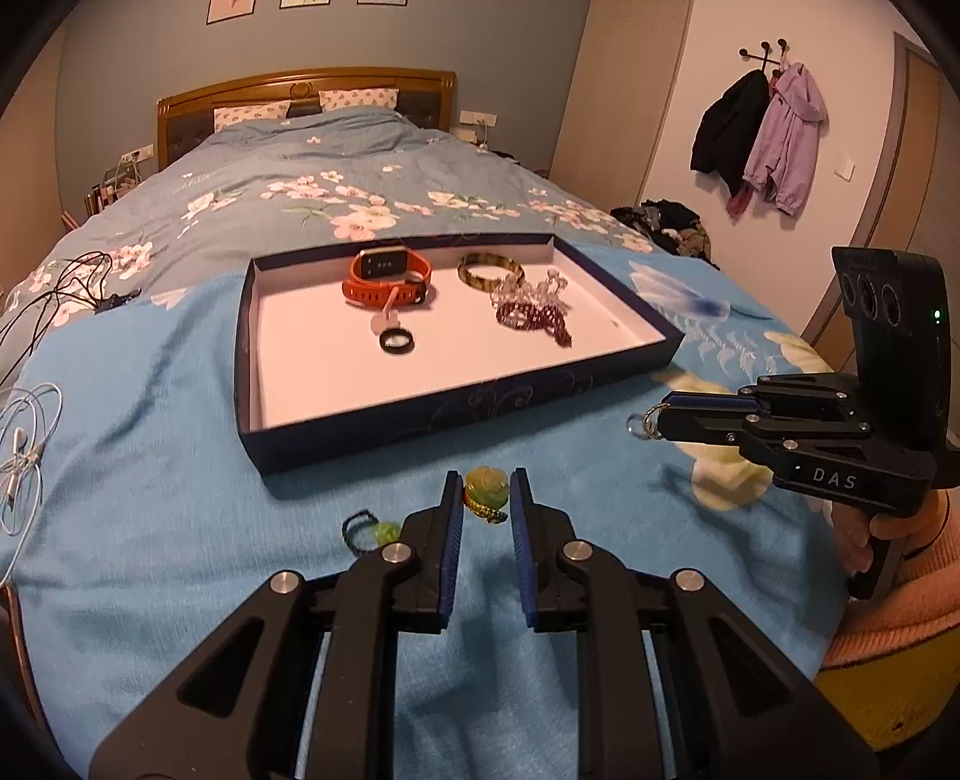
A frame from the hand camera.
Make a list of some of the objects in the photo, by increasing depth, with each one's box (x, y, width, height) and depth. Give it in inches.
black ring: [341, 509, 39, 48], 5.8 in
shallow white box: [235, 234, 447, 239], 7.9 in
orange smartwatch: [342, 246, 90, 62], 9.9 in
brown bangle bracelet: [458, 253, 66, 40], 11.9 in

